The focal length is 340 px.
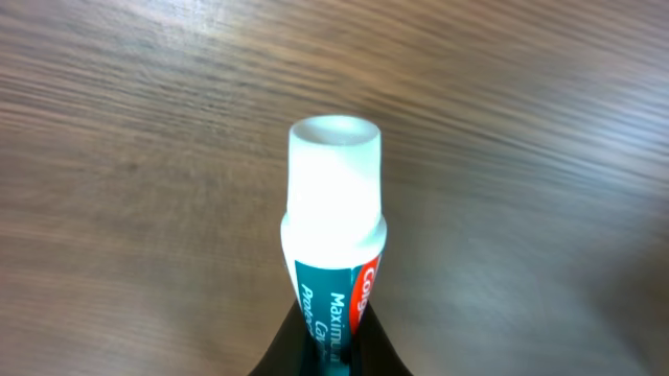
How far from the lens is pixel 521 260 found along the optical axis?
14.6 cm

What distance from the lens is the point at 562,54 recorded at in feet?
0.365

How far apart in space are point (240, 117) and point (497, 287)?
0.429 feet

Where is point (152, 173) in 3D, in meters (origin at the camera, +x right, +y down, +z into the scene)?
(-0.068, -0.006, 0.125)

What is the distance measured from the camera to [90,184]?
0.126 meters

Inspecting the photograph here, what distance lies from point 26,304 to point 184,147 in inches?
4.33

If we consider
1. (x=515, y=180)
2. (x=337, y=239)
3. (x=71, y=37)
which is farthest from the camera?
(x=515, y=180)

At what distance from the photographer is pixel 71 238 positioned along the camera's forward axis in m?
0.136

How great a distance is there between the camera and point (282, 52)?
0.358ft

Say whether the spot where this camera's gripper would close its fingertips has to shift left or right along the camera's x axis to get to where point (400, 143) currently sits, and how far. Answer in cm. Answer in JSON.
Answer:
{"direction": "right", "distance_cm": 2.5}

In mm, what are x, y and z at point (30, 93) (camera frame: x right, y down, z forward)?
(-102, -32, 112)

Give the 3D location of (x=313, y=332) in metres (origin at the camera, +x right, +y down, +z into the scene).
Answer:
(-0.005, 0.030, 0.071)

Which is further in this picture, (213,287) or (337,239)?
(213,287)

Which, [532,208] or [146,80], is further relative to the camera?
[532,208]

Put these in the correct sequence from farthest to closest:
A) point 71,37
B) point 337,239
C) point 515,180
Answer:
1. point 515,180
2. point 71,37
3. point 337,239

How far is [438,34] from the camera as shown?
10.8 cm

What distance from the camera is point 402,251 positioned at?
0.142 m

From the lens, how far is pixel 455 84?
0.375 feet

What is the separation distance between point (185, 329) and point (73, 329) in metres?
0.052

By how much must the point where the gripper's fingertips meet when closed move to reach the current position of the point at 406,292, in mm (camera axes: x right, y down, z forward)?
(33, 13, 56)

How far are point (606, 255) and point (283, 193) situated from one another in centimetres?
14.1

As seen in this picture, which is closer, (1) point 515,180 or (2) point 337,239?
(2) point 337,239

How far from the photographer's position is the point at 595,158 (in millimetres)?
127

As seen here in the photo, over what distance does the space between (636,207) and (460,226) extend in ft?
0.235

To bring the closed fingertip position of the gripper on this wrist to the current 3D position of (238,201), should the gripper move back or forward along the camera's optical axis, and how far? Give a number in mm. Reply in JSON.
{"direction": "forward", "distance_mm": 35}

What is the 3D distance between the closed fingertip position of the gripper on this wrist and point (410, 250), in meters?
0.057

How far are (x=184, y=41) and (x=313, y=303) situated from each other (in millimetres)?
91
